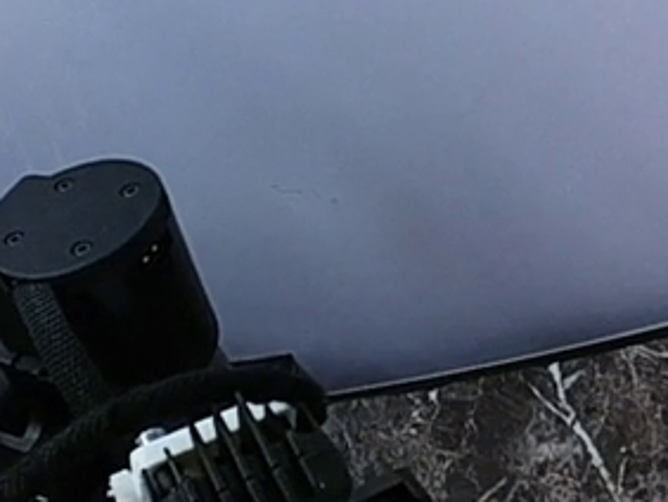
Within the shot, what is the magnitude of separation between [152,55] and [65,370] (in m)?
0.30

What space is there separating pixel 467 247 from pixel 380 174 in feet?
0.28

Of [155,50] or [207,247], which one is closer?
[155,50]

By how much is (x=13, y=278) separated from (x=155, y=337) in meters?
0.04

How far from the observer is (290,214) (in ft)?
1.74

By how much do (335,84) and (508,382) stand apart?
231 mm

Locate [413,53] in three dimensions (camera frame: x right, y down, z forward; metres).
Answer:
(0.046, -0.114, 0.456)

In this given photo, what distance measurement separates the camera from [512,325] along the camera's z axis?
0.58 m

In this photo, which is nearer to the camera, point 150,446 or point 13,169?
point 150,446

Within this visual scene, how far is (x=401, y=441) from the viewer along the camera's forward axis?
52.6 centimetres

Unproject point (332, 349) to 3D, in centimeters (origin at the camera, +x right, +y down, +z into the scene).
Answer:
(-0.1, 7.3, 60.5)

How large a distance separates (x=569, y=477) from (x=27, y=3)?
0.43 meters

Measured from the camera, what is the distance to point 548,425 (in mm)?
501

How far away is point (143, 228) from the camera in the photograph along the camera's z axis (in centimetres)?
21.5

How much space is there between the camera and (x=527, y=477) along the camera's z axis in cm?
47.4

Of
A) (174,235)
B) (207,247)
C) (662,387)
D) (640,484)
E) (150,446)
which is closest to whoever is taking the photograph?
(150,446)

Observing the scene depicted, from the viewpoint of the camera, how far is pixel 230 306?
584 mm

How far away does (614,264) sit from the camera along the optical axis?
1.798 ft

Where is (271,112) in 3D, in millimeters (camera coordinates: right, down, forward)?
(-38, -84, 485)

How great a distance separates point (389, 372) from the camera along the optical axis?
0.62 m

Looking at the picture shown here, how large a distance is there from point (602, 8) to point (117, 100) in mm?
298

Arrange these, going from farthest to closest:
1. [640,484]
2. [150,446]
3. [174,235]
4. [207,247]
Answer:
[207,247] → [640,484] → [174,235] → [150,446]

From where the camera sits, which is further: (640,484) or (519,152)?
(519,152)
